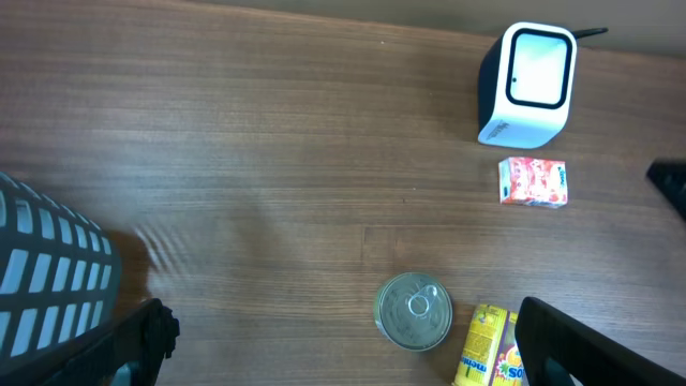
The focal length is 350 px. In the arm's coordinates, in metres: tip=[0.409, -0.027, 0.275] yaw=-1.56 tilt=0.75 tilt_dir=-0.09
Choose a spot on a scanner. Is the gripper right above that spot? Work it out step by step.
Scanner: pixel (526, 83)
Spot straight below the gripper: (316, 301)
Error right in the picture ≈ 0.226 m
Error up in the picture ≈ 0.234 m
Picture right, in the arm's axes = (cos(yaw), sin(yaw)) = (cos(-1.56), sin(-1.56)) = (0.011, -1.000)
Picture up, in the arm's axes = (-sin(yaw), cos(yaw)) = (1.000, 0.011)
Move = error right × picture right + error up × picture up = 0.226 × (0.011, -1.000) + 0.234 × (1.000, 0.011) = (0.236, -0.223) m
Goal = tip + move = (0.409, -0.027) + (0.236, -0.223) = (0.645, -0.250) m
Length of the move = √(0.236² + (-0.223)²) = 0.325 m
Lined up (within 0.02 m)? 0.325 ≥ 0.02, so no
